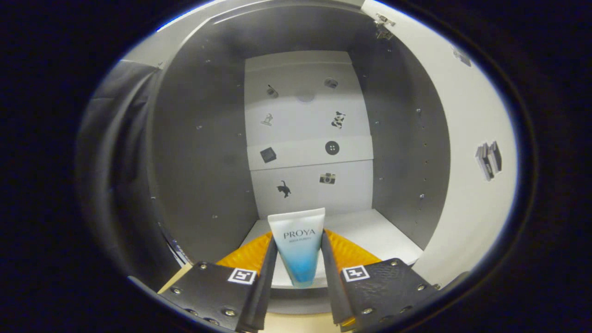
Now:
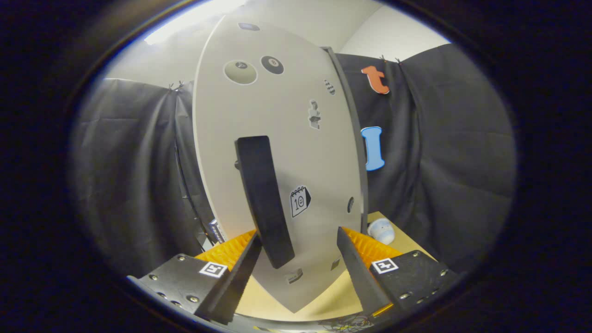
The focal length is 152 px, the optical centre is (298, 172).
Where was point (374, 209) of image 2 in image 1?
hidden
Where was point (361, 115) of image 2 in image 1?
hidden
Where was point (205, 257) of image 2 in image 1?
on the gripper
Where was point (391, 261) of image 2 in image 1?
on the gripper
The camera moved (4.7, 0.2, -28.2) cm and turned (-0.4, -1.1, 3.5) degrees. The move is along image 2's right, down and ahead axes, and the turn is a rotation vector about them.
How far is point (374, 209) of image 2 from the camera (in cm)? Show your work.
In image 1: hidden, so can't triangulate
Depth by eye ≈ 97.5 cm
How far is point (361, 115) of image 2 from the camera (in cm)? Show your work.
In image 1: hidden, so can't triangulate
Depth by eye ≈ 81.9 cm
